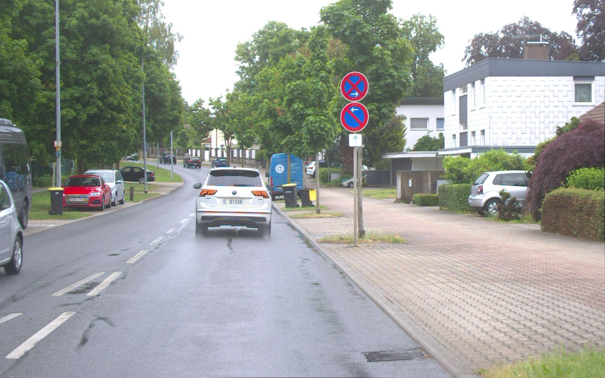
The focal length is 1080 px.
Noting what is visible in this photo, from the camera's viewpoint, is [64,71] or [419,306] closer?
[419,306]

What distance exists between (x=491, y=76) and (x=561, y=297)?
1889 inches

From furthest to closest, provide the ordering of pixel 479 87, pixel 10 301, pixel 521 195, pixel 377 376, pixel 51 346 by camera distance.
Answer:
pixel 479 87
pixel 521 195
pixel 10 301
pixel 51 346
pixel 377 376

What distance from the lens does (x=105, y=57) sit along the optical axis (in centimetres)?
4265

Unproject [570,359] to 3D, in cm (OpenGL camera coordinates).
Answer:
(189, -121, -757)

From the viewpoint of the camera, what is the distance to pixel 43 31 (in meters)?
41.1

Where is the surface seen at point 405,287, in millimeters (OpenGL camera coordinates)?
(1311, -1273, -13470)

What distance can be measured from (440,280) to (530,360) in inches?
237

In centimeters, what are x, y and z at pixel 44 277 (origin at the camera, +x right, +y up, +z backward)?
(-361, -129, -1520)

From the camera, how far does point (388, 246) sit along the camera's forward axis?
20.5 meters

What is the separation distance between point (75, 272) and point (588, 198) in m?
11.8

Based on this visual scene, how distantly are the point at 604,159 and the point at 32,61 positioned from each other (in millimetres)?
18150

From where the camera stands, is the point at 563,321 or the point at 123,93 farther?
the point at 123,93

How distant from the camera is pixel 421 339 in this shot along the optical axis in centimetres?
963

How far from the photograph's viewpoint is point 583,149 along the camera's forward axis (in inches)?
1152

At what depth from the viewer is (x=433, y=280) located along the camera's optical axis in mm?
14283

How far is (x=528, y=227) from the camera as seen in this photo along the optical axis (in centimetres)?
2537

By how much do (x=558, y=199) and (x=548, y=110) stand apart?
32661mm

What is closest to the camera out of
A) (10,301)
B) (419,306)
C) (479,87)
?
(419,306)

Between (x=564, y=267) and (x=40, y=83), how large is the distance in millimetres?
23900

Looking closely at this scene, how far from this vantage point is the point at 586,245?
773 inches

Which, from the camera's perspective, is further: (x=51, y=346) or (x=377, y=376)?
(x=51, y=346)

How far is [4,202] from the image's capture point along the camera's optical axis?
1578 cm
